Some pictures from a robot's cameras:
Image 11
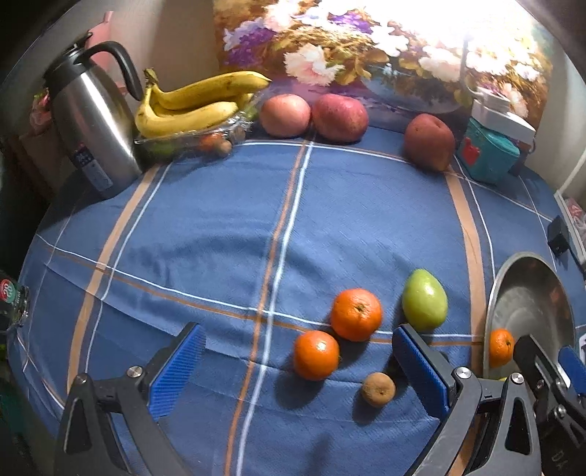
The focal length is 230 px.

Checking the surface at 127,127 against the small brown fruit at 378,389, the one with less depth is the small brown fruit at 378,389.
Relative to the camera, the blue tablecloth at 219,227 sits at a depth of 22 cm.
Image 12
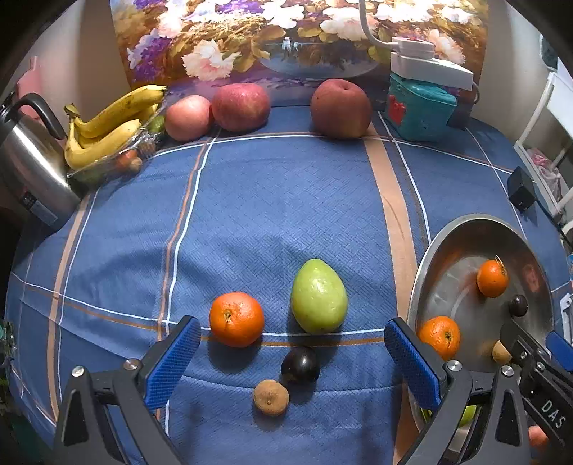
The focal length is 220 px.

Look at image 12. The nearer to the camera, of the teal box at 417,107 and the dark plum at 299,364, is the dark plum.
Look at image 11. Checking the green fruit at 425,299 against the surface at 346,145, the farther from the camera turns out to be the surface at 346,145.
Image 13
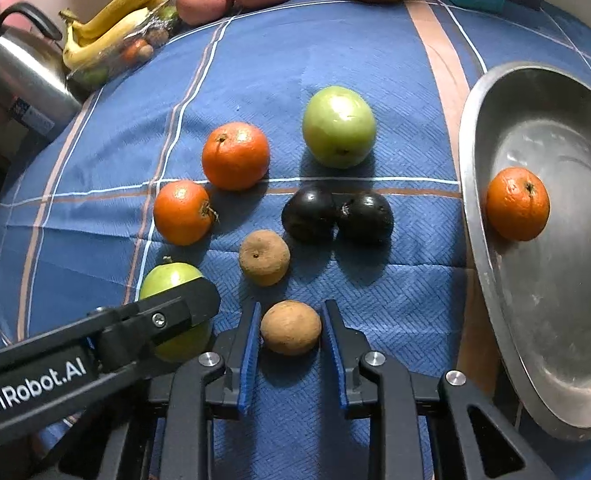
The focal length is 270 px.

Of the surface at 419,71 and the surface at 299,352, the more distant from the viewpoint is the surface at 419,71.
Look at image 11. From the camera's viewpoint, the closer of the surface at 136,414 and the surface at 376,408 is the surface at 136,414.
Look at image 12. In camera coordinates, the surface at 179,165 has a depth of 25 cm.
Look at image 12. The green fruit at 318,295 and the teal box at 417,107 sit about 25 cm from each other.
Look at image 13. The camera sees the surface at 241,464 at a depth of 11 cm.
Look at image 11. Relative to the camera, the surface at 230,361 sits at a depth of 16 cm.
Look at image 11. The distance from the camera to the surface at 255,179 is 25 cm.
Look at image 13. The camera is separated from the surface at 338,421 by 11 cm.
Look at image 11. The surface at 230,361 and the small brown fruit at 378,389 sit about 12 cm from each other.
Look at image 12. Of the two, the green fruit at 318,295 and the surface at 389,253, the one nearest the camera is the green fruit at 318,295.
